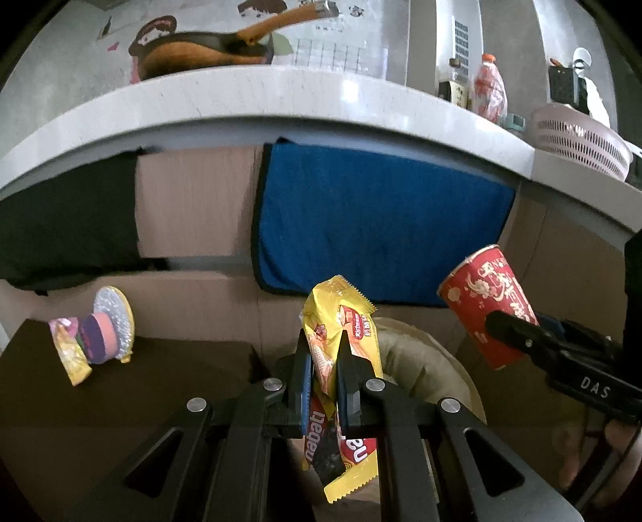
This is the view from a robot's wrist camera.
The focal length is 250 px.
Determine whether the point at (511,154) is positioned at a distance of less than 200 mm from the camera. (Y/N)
N

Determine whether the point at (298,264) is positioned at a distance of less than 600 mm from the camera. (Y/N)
Y

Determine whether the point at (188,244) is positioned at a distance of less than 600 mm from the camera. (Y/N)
Y

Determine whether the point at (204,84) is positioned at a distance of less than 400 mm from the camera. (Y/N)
Y

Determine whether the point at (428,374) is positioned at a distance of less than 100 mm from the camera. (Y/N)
N

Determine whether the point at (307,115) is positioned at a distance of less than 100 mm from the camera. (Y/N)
N

